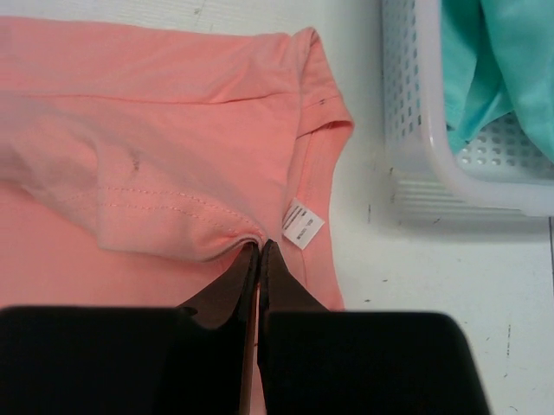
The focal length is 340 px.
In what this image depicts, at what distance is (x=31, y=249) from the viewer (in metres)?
0.206

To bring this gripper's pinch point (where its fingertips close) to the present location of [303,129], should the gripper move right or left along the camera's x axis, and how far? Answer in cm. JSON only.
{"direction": "right", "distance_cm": 2.5}

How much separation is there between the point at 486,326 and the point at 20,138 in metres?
0.366

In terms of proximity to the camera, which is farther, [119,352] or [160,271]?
[160,271]

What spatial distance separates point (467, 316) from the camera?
0.951 ft

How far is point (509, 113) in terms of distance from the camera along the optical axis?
29.2cm

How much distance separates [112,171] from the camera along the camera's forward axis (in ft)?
0.550

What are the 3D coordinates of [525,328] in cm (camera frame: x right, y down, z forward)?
(22.7, 10.5, 30.5)

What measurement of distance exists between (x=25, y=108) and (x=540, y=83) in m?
0.347

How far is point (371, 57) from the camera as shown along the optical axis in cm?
28.2

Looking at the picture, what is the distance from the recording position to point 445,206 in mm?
289

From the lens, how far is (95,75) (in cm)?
22.3

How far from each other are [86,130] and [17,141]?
34 mm

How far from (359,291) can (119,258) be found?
17.6 cm

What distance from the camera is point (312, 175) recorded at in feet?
0.820

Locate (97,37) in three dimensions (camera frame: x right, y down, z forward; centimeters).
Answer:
(-12.3, -12.0, 22.9)

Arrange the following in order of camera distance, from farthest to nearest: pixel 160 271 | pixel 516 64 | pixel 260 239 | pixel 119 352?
pixel 516 64, pixel 160 271, pixel 260 239, pixel 119 352

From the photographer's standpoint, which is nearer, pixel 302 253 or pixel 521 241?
pixel 302 253

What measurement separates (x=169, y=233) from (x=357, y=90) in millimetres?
197

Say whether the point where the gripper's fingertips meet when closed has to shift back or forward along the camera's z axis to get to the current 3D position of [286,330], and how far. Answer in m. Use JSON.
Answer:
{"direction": "back", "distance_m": 0.117}

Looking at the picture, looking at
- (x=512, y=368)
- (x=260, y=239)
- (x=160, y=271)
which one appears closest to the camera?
(x=260, y=239)

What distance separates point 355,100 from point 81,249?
228 mm

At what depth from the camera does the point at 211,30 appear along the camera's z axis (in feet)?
0.817

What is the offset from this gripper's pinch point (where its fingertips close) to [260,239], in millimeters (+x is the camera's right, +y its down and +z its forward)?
(-1, -5, -4)

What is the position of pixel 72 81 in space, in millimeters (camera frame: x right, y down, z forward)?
(-134, -86, 219)

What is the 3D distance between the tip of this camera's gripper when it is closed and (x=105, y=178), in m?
0.087

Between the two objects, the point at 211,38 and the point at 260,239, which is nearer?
the point at 260,239
